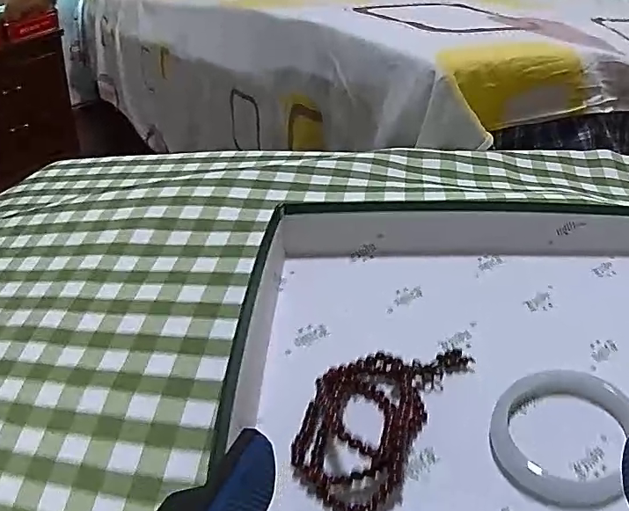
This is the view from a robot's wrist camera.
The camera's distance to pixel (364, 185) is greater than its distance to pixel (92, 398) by 167 mm.
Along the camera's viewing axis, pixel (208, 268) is 334 mm out.
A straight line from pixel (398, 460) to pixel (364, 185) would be 253 mm long.
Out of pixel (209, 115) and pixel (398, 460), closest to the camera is pixel (398, 460).
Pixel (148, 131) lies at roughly 1376 mm from the camera.
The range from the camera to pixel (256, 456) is 108 mm.
